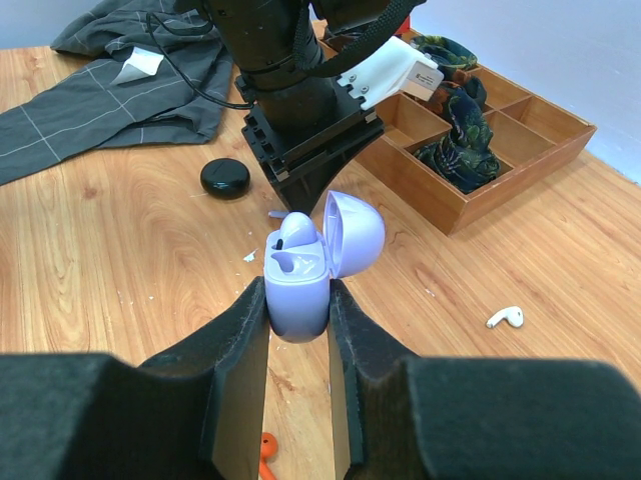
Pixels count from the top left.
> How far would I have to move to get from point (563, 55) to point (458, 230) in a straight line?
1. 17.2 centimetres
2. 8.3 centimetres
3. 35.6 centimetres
3
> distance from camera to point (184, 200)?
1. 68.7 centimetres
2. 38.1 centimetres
2
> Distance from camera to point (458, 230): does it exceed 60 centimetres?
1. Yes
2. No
2
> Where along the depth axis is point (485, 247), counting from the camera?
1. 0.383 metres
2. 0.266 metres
1
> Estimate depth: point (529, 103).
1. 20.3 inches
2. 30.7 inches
1
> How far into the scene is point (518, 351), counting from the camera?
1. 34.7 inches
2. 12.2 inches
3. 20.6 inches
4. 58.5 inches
2
